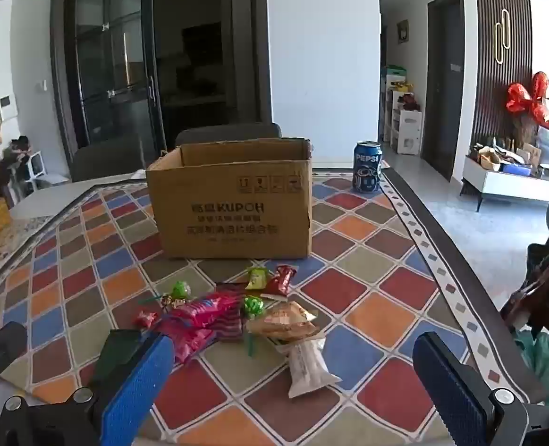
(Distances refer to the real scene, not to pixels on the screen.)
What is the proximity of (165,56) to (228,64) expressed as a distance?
2.129 metres

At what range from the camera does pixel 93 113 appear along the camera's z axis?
5.650 feet

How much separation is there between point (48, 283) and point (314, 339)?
1.591ft

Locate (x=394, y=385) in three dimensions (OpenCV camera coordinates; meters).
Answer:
(0.114, 0.156, 0.231)

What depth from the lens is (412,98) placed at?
3.335m

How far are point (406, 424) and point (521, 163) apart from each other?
2.681 meters

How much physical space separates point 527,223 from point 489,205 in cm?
42.3

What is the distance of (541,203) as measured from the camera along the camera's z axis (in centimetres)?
191.2

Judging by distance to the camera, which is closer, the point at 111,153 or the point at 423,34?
the point at 111,153

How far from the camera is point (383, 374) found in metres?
0.245

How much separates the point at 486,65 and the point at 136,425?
2.919 meters

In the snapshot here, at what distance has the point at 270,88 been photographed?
1.478 metres

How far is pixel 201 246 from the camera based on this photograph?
431 millimetres

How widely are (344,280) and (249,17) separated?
5.428 feet

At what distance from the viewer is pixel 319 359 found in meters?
0.249

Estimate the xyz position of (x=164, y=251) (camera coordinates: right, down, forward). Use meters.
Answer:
(-0.193, 0.047, 0.481)

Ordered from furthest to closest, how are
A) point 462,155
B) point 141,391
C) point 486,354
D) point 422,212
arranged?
point 462,155 → point 422,212 → point 486,354 → point 141,391

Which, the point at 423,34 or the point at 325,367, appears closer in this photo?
the point at 325,367

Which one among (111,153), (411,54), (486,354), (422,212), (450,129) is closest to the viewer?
(486,354)

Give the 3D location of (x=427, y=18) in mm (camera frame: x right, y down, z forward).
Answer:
(1766, -2543, 2512)

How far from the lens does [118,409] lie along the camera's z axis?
6.1 centimetres

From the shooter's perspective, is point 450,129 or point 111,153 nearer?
point 111,153

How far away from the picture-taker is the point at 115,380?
7.0 centimetres
